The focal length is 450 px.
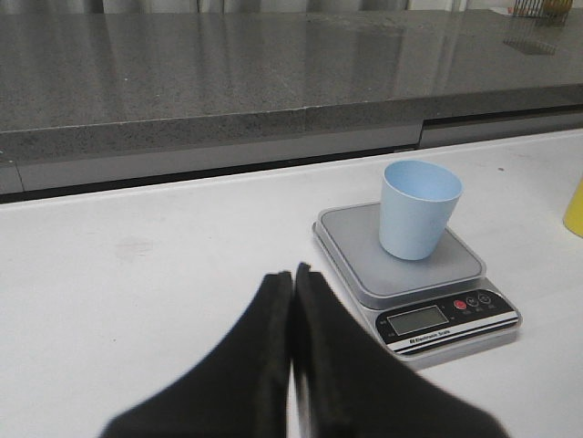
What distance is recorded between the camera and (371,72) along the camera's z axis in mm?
781

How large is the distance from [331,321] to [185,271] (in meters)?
0.411

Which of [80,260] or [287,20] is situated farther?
[287,20]

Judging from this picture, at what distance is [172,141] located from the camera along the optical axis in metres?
0.588

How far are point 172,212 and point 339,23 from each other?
2.441 ft

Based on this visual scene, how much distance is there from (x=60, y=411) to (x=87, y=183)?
12.65 inches

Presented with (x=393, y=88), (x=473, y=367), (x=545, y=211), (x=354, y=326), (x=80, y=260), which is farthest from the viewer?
(x=393, y=88)

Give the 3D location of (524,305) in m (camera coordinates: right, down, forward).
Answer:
(0.243, 0.111, 0.472)

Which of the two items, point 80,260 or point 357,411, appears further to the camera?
point 80,260

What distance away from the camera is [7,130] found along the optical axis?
1.693 feet

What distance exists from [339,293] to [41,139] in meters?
0.389

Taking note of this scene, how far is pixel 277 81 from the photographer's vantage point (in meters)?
0.709

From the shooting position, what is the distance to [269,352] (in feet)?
0.261

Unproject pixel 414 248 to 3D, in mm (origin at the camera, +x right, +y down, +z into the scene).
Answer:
(122, 50, 449)

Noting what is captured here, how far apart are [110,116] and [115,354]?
0.306 m

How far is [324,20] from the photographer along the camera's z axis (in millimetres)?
1122

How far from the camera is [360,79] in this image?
0.743 metres

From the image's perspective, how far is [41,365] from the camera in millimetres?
378

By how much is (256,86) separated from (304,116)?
0.347ft

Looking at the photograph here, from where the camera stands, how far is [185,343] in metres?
0.404

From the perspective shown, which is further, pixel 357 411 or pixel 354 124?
pixel 354 124

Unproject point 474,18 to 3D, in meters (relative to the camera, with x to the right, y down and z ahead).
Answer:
(0.502, -0.496, 1.244)

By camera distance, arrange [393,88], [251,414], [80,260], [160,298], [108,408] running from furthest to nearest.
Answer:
[393,88]
[80,260]
[160,298]
[108,408]
[251,414]
